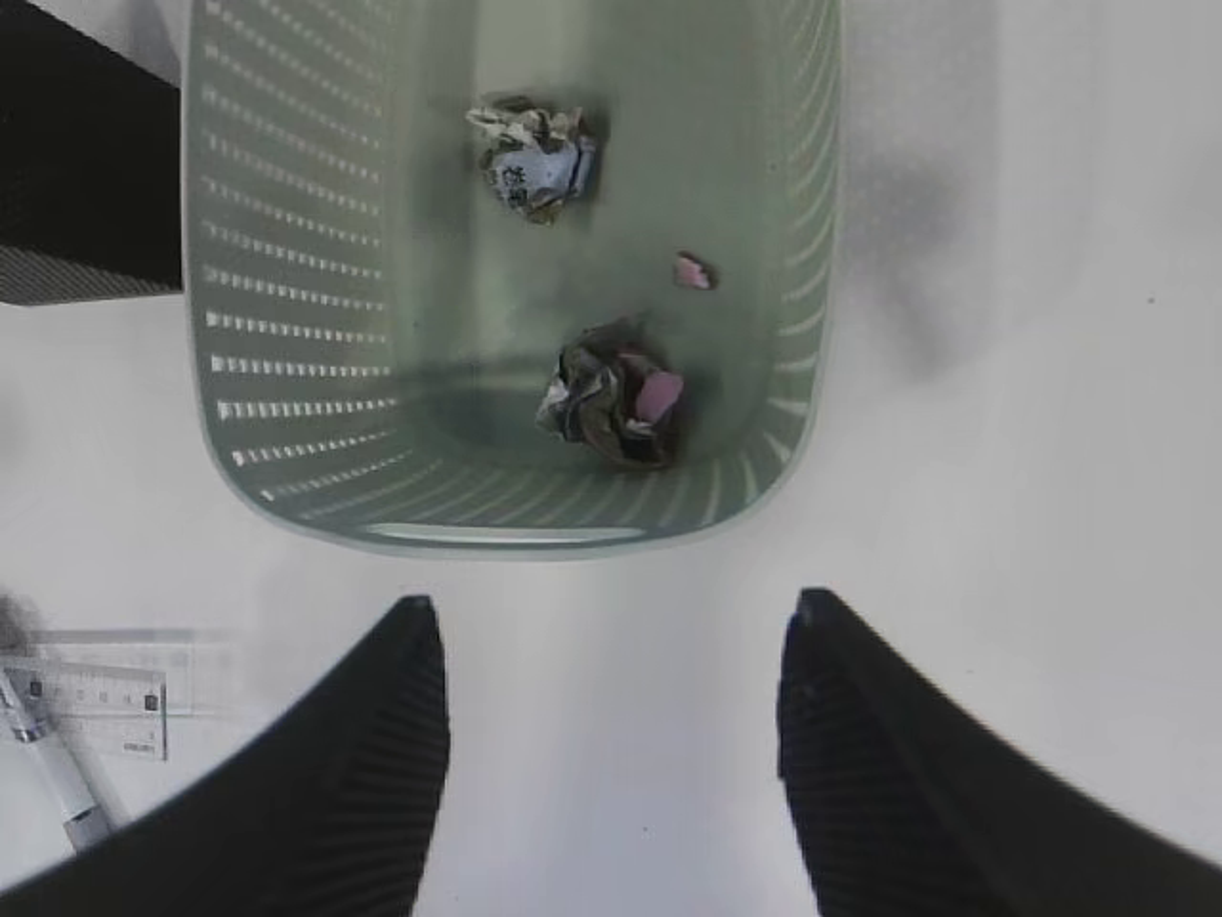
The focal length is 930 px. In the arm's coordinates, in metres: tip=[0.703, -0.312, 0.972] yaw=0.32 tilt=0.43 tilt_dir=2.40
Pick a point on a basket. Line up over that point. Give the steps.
Basket: pixel (497, 526)
Where the gripper would land: (691, 510)
Gap right in the image ≈ -0.047 m
Gap up in the image ≈ -0.005 m
Image right, in the arm's axes = (cos(yaw), sin(yaw)) = (cos(0.32), sin(0.32)) = (0.949, 0.315)
Image up, in the arm's axes = (-sin(yaw), cos(yaw)) = (-0.315, 0.949)
Move = gap right × image right + gap up × image up = -0.047 × (0.949, 0.315) + (-0.005) × (-0.315, 0.949) = (-0.043, -0.020) m
Target = tip + move = (0.703, -0.312) + (-0.043, -0.020) = (0.660, -0.332) m
Distance to move = √((-0.043)² + (-0.020)²) = 0.047 m
Lined up before moving (within 0.02 m)? 0.047 ≥ 0.02, so no
